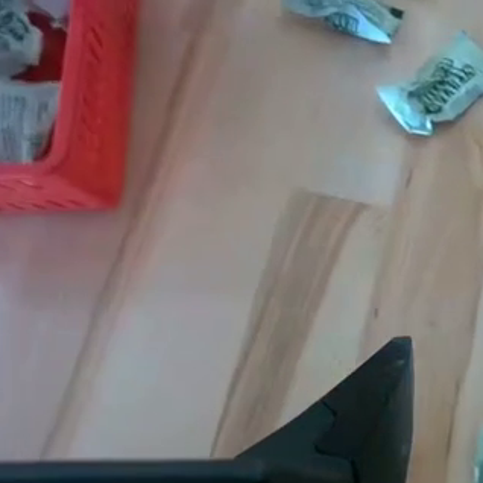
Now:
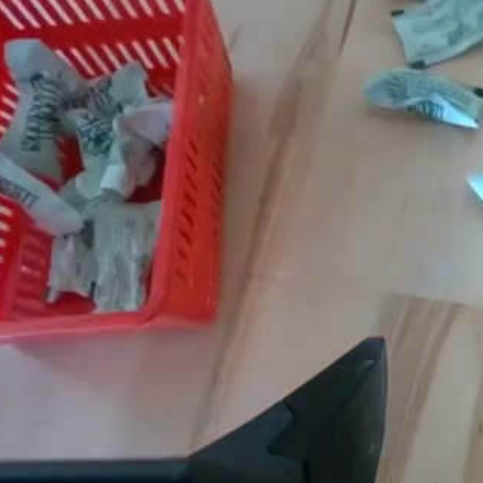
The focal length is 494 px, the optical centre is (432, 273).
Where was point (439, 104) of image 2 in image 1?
[355, 17]
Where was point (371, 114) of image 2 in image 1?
[288, 19]
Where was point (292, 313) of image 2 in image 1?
[200, 203]
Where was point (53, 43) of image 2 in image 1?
out of view
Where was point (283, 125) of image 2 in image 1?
[196, 21]
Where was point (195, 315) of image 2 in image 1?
[98, 193]
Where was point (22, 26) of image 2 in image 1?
out of view
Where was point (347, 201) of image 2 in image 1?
[259, 101]
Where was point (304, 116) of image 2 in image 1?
[219, 14]
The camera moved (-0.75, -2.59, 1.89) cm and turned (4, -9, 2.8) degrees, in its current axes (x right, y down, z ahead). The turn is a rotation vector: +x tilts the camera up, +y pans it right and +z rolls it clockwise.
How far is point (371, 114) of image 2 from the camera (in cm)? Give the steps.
Match in image 1: (288, 19)
Lens distortion: small
Without the rotation = (288, 19) rotated by (-4, 9, -2.8) degrees = (362, 74)
Parallax in y = 74 - 114 = -40 px
Pixels from centre = 74 - 273 = -199 px
Depth = (focal length * move down - pixels from centre * move ahead) / parallax = (494 * (-2.59) - (-199) * 1.89) / (-40) = (-1279.46 - (-376.11)) / (-40) = -903.35 / (-40) = 22.6 cm
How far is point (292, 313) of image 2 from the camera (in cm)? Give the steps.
Match in image 1: (200, 203)
Lens distortion: small
Without the rotation = (200, 203) rotated by (-4, 9, -2.8) degrees = (288, 250)
Parallax in y = 250 - 313 = -63 px
Pixels from centre = 250 - 273 = -23 px
Depth = (focal length * move down - pixels from centre * move ahead) / parallax = (494 * (-2.59) - (-23) * 1.89) / (-63) = (-1279.46 - (-43.47)) / (-63) = -1235.99 / (-63) = 19.6 cm
